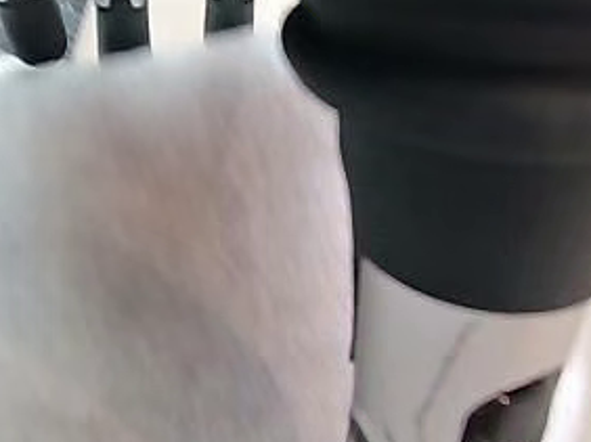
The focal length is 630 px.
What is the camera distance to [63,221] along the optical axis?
150 mm

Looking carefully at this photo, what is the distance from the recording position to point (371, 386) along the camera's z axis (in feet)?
0.280

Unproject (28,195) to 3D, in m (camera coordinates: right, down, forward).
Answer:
(-0.065, -0.006, 0.149)

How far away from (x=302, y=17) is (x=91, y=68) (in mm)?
104

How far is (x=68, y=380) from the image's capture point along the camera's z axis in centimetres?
14.2

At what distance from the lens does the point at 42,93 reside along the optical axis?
14.9cm

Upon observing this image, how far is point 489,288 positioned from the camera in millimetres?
68

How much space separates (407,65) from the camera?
0.190ft

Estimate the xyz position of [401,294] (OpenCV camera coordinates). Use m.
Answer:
(0.012, 0.008, 0.073)

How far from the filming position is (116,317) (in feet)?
0.484

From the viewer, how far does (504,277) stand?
0.067 meters

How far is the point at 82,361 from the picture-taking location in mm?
144

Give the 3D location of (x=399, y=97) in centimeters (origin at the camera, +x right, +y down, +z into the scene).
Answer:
(0.9, -1.1, 5.9)
